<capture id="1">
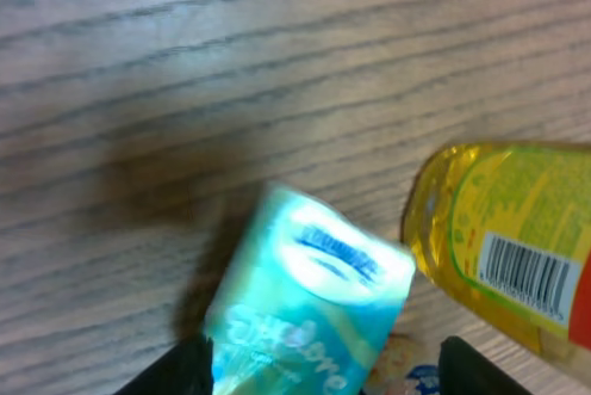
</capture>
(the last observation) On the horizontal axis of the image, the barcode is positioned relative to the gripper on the right.
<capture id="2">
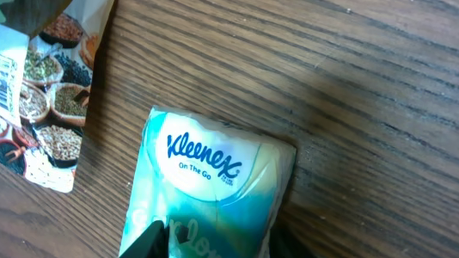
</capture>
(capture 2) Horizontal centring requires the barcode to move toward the right.
